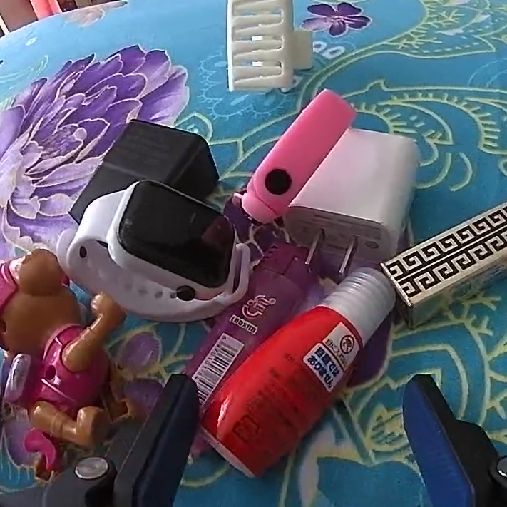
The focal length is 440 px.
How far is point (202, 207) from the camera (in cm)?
13.4
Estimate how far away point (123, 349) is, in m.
0.15
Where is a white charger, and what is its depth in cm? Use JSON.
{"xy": [356, 195], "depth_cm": 14.3}
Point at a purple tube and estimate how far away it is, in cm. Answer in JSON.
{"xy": [241, 322], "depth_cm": 14.1}
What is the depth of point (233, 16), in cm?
17.9
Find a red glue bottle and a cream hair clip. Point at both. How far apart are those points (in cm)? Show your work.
Red glue bottle: at (292, 371), depth: about 11.6 cm
Cream hair clip: at (259, 42), depth: about 18.1 cm
Offset across the image: about 13.4 cm
Depth offset = 18.1 - 11.6 = 6.5 cm
Distance = sqrt(offset across the image^2 + depth offset^2) = sqrt(13.4^2 + 6.5^2) = 14.9 cm
